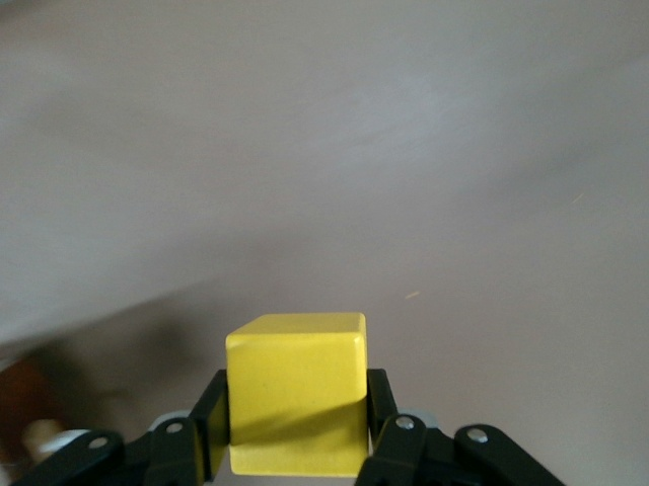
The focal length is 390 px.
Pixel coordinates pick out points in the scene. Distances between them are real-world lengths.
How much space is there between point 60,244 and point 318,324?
0.437 metres

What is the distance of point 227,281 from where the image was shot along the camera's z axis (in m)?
0.482

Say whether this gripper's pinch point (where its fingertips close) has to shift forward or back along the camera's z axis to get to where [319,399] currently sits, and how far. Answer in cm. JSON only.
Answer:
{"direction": "back", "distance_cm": 3.3}

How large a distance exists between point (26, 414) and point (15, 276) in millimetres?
173

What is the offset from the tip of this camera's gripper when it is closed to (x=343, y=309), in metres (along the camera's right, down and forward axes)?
(0.031, 0.022, 0.334)

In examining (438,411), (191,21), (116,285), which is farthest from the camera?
(438,411)

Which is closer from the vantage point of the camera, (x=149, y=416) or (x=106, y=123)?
(x=106, y=123)

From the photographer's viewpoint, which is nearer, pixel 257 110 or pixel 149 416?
pixel 257 110

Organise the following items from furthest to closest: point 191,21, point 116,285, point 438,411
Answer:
point 438,411 → point 116,285 → point 191,21

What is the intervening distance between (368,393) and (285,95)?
15.51 inches

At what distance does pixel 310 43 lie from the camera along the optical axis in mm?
451

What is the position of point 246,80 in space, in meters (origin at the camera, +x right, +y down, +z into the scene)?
(-0.093, -0.190, 0.451)

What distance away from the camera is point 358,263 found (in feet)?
1.612

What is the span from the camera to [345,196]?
0.479m

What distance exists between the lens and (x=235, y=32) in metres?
0.443

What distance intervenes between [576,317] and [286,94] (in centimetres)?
47.5

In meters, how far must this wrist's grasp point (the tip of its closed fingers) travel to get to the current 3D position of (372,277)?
0.339

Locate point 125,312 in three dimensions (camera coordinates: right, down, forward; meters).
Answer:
(-0.247, 0.083, 0.477)

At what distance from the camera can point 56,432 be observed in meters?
0.372

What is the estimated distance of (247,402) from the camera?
0.134 m

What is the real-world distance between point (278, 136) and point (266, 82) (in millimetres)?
62

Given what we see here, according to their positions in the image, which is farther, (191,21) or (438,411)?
(438,411)

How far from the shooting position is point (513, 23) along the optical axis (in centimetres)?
46.5

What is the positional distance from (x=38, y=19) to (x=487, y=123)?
523mm

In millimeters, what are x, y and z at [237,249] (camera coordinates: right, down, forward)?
(-108, 6, 478)

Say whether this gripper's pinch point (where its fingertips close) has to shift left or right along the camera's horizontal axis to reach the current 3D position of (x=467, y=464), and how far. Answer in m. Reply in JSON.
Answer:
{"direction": "right", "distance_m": 0.048}

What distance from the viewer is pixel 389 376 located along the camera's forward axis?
20.28 inches
